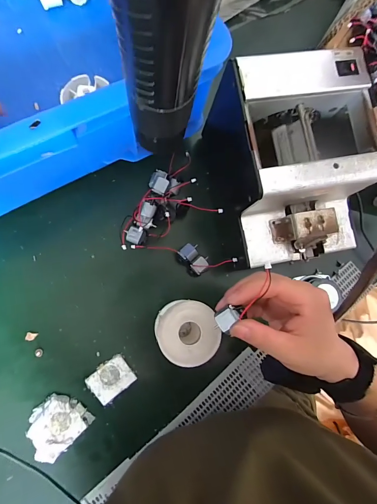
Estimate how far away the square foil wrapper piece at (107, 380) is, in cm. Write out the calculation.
Edges: (92, 393), (127, 364)
Physical size ≈ 5.2 cm
Size in the image = √((127 − 92)² + (393 − 364)²) = 45 px
Focal length ≈ 310 px
Depth = focal length × physical size / size in the image = 310 × 5.2 / 45 = 35.8 cm
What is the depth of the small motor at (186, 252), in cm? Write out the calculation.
Edges: (196, 245), (182, 259)
Physical size ≈ 2.5 cm
Size in the image = √((196 − 182)² + (259 − 245)²) = 20 px
Depth = focal length × physical size / size in the image = 310 × 2.5 / 20 = 38.8 cm
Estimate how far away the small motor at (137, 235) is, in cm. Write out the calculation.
Edges: (125, 235), (146, 235)
Physical size ≈ 2.6 cm
Size in the image = 146 − 125 = 21 px
Depth = focal length × physical size / size in the image = 310 × 2.6 / 21 = 38.4 cm
